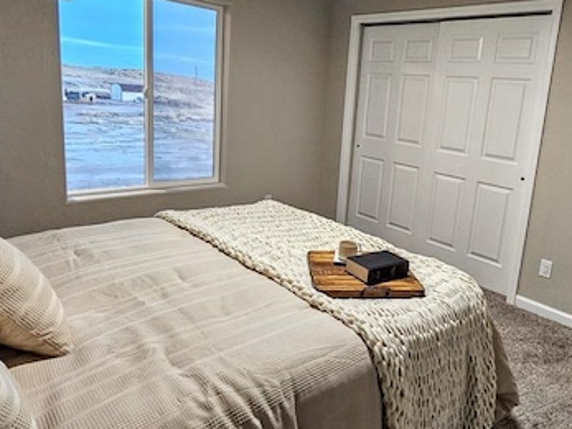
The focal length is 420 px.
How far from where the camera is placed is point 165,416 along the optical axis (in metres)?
1.06

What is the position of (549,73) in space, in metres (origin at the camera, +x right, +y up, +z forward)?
(1.70, 0.91, 2.39)

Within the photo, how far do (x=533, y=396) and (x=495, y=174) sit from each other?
1.52 metres

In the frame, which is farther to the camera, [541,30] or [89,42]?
[89,42]

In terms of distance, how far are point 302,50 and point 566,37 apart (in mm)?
2177

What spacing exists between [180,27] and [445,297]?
2779 mm

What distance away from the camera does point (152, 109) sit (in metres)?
3.27

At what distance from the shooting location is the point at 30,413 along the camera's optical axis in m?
1.01

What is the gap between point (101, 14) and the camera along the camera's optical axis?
296cm

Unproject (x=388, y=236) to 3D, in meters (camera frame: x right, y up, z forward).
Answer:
(0.96, -0.19, 3.78)

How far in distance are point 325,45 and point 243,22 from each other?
86 centimetres

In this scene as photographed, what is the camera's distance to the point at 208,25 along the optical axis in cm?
334

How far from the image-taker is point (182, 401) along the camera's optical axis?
3.61ft

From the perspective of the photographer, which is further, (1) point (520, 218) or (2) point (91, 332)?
(1) point (520, 218)

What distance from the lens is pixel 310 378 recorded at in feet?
3.96

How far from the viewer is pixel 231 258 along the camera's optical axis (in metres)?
1.91

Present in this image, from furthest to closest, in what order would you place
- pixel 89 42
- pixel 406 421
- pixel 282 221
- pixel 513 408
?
pixel 89 42, pixel 282 221, pixel 513 408, pixel 406 421

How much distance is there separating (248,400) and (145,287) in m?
0.68

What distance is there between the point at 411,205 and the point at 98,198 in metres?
2.34

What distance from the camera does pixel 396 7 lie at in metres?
3.19

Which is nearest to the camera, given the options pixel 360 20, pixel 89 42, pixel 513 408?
pixel 513 408

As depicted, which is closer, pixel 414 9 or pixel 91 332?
pixel 91 332

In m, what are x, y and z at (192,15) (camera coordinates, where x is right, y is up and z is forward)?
(-0.68, 1.52, 3.25)
